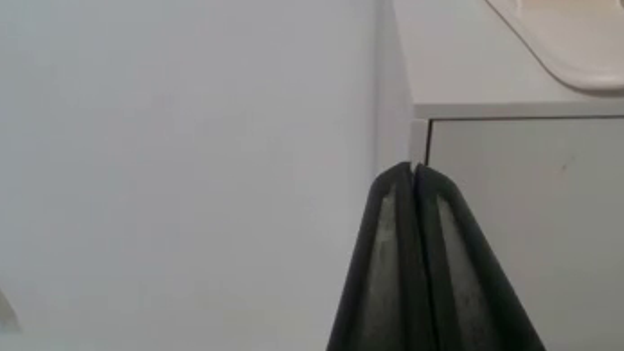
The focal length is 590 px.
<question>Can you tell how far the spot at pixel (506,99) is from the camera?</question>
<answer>25.7 cm</answer>
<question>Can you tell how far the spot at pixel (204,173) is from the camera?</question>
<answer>58.1 cm</answer>
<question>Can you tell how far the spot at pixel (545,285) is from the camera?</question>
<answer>33.0 cm</answer>
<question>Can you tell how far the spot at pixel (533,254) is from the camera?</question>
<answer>31.3 cm</answer>
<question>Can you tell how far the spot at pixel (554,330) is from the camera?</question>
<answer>35.8 cm</answer>
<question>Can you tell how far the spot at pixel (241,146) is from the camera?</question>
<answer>56.0 cm</answer>
